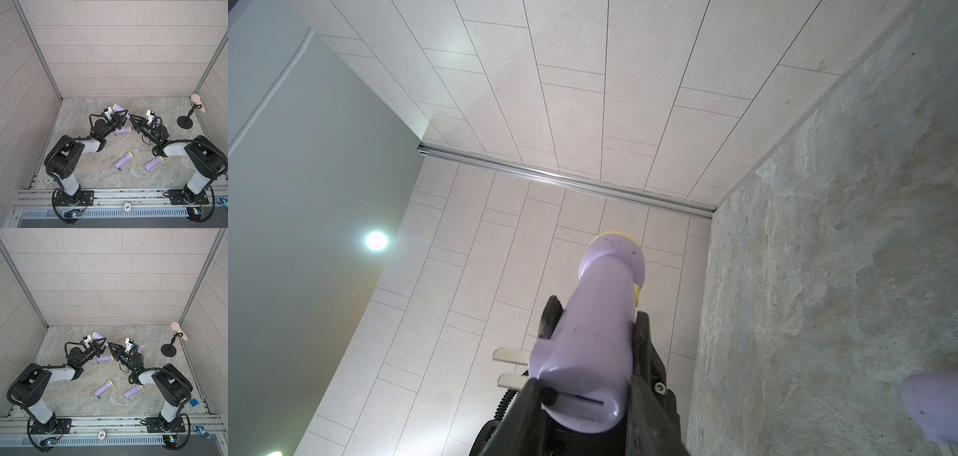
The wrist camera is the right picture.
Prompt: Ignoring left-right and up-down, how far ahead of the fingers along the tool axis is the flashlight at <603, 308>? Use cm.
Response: The flashlight at <603, 308> is 3 cm ahead.

